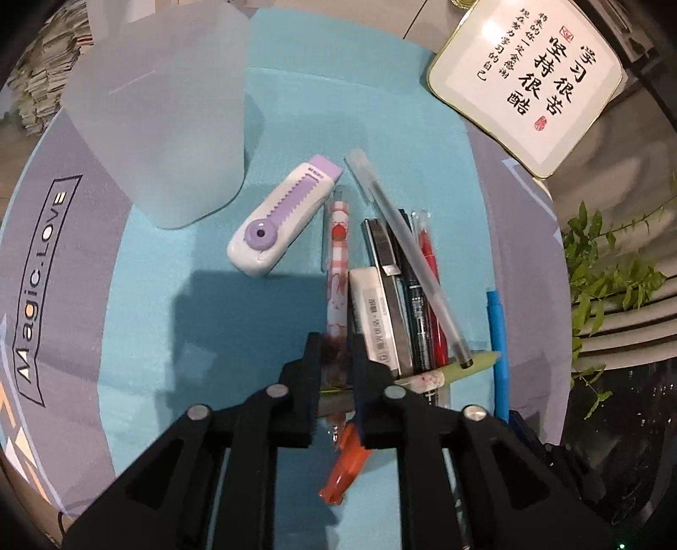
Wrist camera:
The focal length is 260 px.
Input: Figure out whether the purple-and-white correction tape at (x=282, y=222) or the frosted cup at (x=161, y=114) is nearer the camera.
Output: The frosted cup.
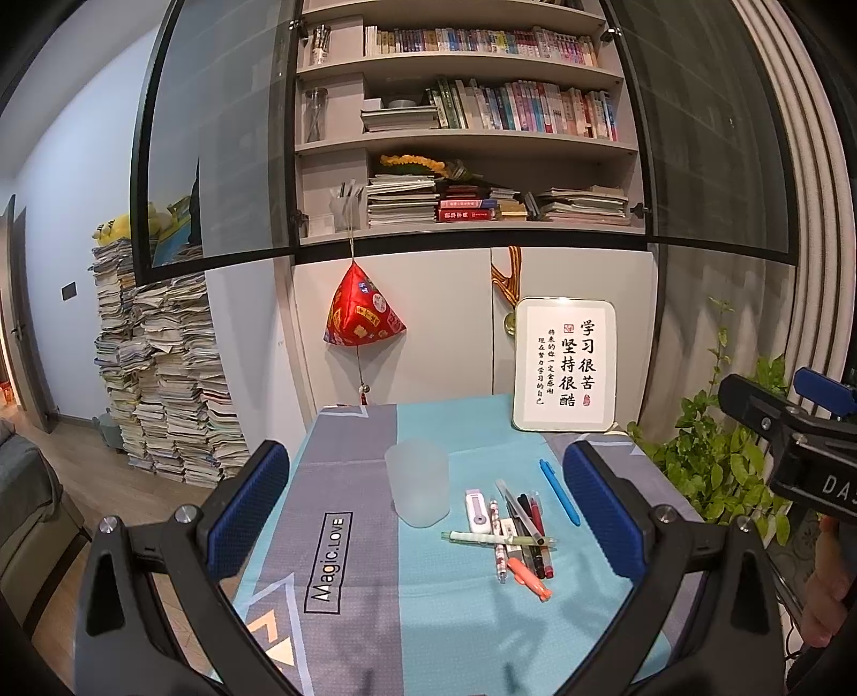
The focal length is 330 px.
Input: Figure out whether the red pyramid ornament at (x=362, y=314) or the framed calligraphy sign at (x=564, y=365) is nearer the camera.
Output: The framed calligraphy sign.
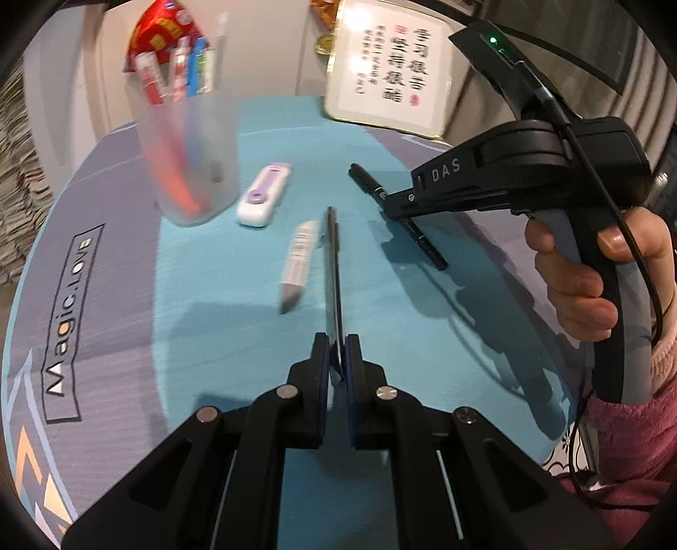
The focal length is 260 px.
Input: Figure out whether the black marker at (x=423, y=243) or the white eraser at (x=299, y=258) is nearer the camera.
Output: The white eraser.
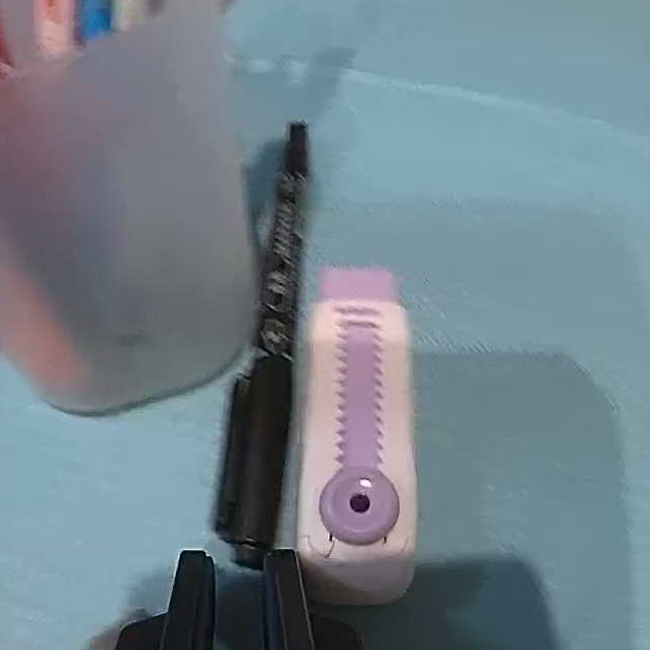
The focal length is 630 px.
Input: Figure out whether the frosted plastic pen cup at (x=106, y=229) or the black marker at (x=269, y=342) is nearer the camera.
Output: The frosted plastic pen cup.
